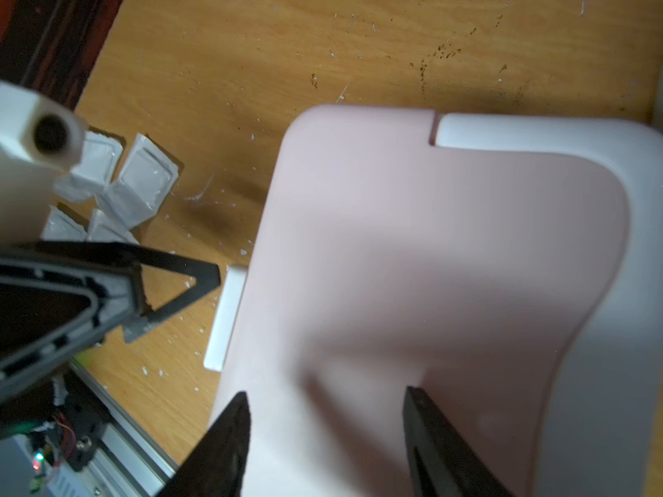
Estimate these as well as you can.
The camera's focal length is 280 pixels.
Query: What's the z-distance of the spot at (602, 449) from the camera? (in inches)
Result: About 3.4 in.
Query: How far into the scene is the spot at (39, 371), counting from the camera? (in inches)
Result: About 4.0 in.
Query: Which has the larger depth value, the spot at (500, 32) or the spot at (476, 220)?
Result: The spot at (500, 32).
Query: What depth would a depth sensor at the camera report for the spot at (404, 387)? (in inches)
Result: About 4.0 in.
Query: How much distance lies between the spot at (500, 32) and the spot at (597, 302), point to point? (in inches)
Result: About 11.1 in.
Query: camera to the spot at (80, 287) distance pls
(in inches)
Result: About 4.1 in.
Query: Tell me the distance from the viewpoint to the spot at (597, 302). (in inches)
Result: About 3.6 in.
